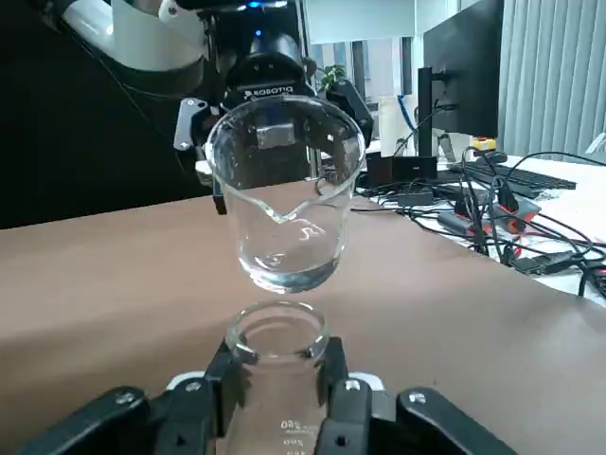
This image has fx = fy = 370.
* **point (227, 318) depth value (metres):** 0.480
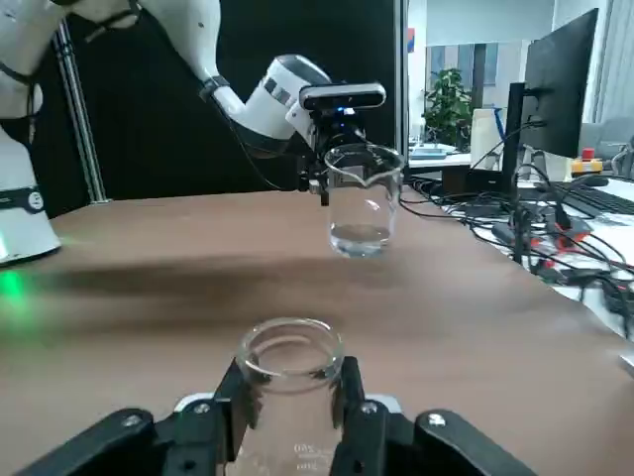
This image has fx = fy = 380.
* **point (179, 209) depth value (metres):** 1.260
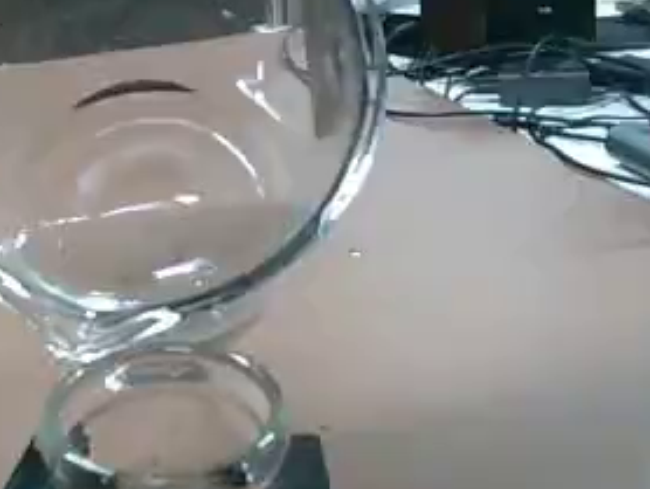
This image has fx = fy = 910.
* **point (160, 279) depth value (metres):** 0.165
